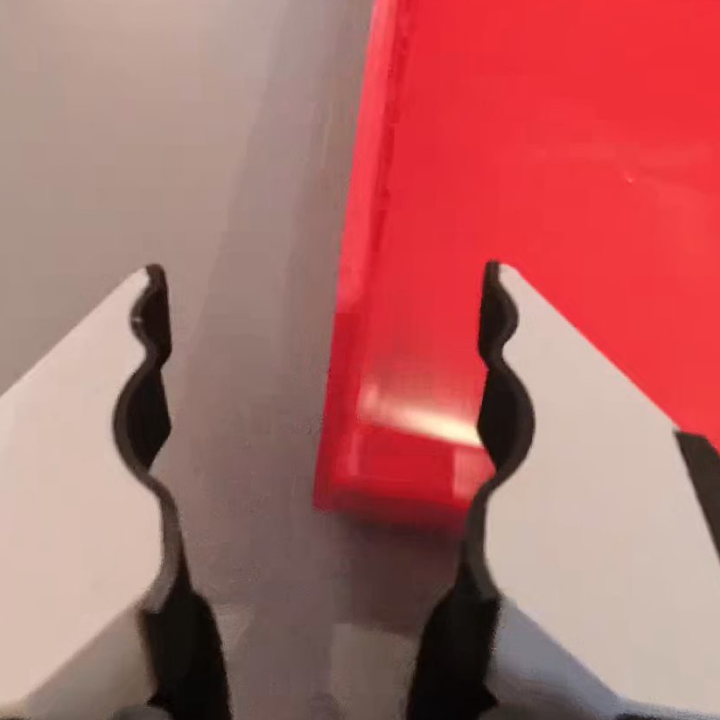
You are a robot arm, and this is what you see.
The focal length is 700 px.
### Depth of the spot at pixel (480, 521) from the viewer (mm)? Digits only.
79

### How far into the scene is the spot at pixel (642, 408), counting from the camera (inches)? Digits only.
4

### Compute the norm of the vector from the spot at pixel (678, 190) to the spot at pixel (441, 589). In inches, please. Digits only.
7

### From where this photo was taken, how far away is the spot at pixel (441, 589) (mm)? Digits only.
196

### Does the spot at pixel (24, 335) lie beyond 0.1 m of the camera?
yes

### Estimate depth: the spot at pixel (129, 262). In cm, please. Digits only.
22

